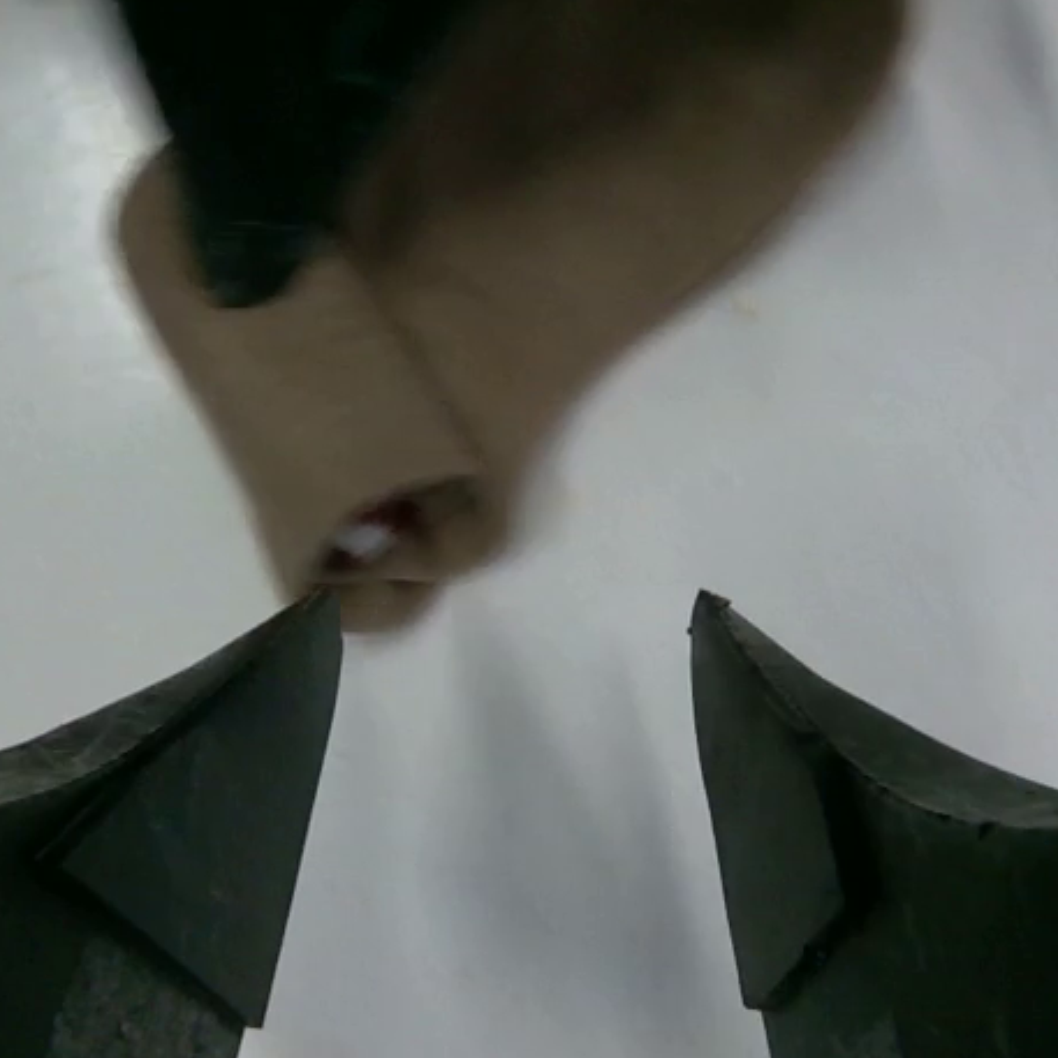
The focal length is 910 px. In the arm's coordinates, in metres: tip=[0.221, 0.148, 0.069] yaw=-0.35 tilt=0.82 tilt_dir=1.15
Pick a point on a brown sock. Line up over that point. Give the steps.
Brown sock: at (621, 123)
Spot straight below the gripper: (503, 571)
Error right in the image ≈ 0.026 m
Error up in the image ≈ 0.101 m
Image right, in the arm's axes = (cos(yaw), sin(yaw)) = (cos(-0.35), sin(-0.35)) = (0.939, -0.343)
Image up, in the arm's axes = (-sin(yaw), cos(yaw)) = (0.343, 0.939)
Move = error right × image right + error up × image up = 0.026 × (0.939, -0.343) + 0.101 × (0.343, 0.939) = (0.059, 0.086) m
New position = tip + move = (0.221, 0.148) + (0.059, 0.086) = (0.280, 0.234) m
Length of the move = √(0.059² + 0.086²) = 0.104 m
Lined up already (within 0.02 m)? 0.104 ≥ 0.02, so no
